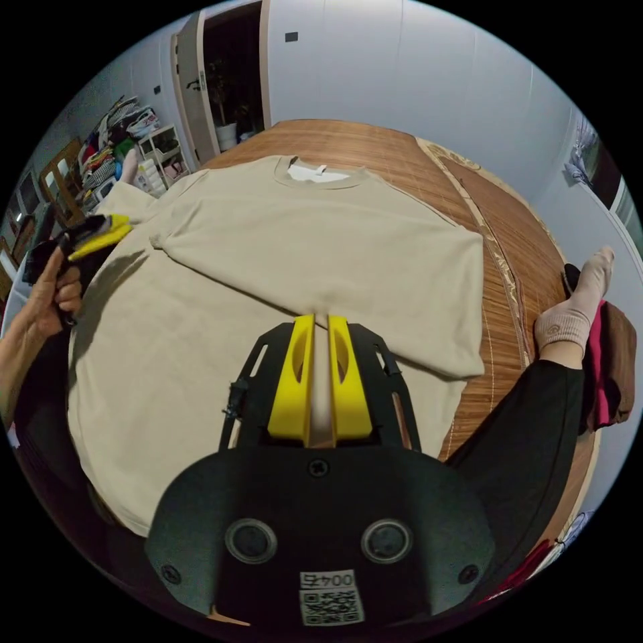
> distance from camera to pixel (315, 479)? Answer in cm. A rough figure will do. Digits only.
4
> Which is nearest the camera out of pixel (419, 345) and pixel (385, 193)?
pixel (419, 345)
> How far back from the lens is pixel (330, 295)? Answer in cm. A rough figure will do. Digits only.
19
